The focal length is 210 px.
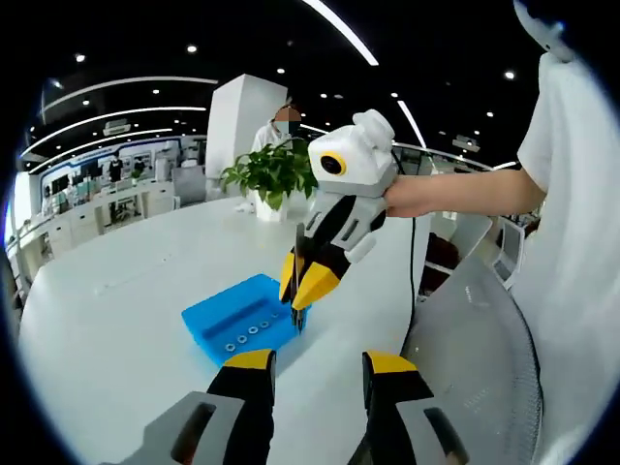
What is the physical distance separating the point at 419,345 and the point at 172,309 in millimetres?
454

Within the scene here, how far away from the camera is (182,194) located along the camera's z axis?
1.946m

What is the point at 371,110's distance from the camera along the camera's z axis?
155 millimetres

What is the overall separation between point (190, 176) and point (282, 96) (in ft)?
6.595

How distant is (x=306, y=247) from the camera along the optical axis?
0.664 feet

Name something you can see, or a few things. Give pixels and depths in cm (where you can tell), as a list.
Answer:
- blue tray [236, 325]: 30.4 cm
- white table [115, 319]

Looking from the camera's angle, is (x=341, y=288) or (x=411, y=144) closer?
(x=341, y=288)

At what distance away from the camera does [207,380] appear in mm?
203

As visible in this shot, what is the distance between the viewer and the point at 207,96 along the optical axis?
2.808 metres

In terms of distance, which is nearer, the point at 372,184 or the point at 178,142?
the point at 372,184

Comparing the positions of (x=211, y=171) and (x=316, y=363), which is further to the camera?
(x=211, y=171)

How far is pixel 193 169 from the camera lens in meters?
1.978

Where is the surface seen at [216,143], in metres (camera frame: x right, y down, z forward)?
(-1.673, -1.742, 2.626)

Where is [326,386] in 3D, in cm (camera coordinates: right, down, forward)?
(0.8, 17.6, 22.9)

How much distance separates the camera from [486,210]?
0.676 ft

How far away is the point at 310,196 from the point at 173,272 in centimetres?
59.6

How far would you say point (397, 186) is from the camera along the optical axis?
0.663 ft

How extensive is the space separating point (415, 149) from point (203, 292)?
6.231m
